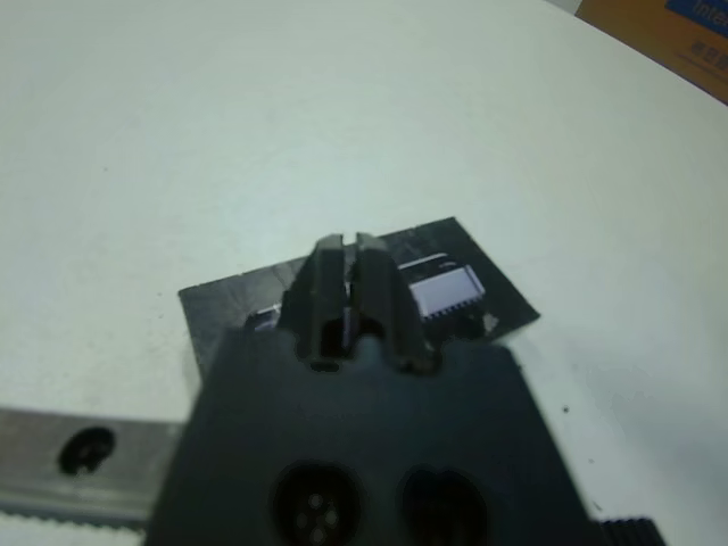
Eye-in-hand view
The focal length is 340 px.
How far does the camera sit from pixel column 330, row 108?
About 23.6 cm.
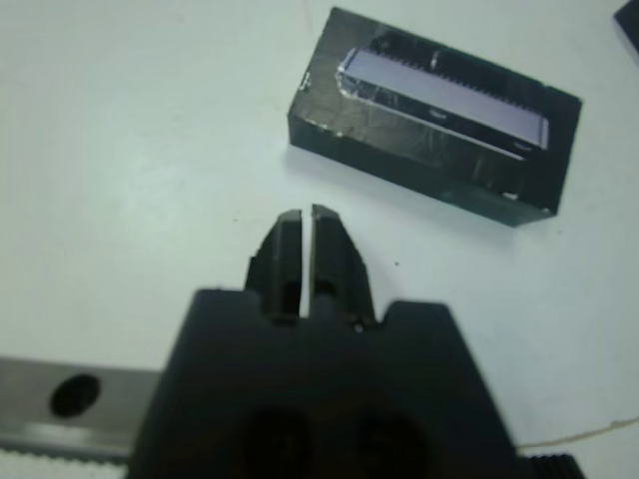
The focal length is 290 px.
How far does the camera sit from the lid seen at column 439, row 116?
About 12.4 cm.
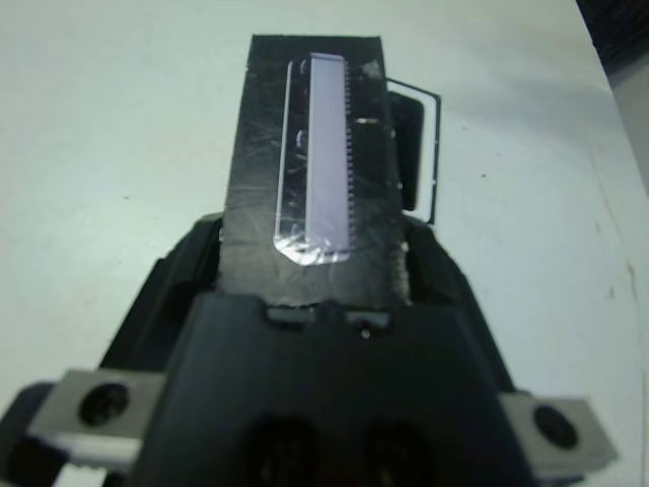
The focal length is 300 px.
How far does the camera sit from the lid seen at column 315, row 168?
About 9.5 cm.
